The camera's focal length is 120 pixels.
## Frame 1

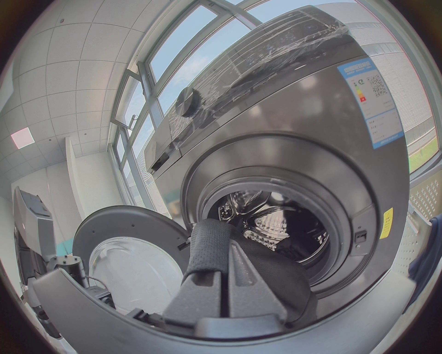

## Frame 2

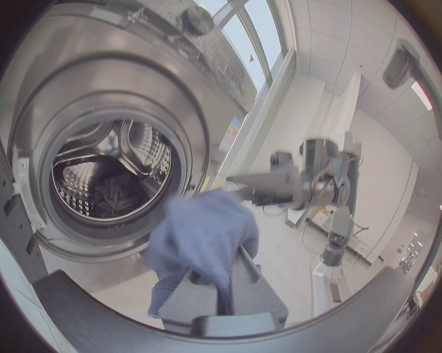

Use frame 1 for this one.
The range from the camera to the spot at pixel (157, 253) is 267 mm.
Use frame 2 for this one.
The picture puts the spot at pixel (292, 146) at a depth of 2137 mm.
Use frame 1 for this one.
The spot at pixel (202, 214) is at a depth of 288 mm.
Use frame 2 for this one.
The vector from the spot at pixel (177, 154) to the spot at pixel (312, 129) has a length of 2734 mm.
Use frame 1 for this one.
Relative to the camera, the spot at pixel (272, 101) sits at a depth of 133 mm.
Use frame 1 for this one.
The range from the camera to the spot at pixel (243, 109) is 156 mm.
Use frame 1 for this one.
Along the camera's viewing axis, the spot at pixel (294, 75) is 105 mm out.
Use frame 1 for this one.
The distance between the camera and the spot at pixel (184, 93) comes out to 193 mm.
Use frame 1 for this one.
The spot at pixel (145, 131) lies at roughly 1751 mm from the camera.
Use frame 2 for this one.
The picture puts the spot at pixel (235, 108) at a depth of 299 mm.
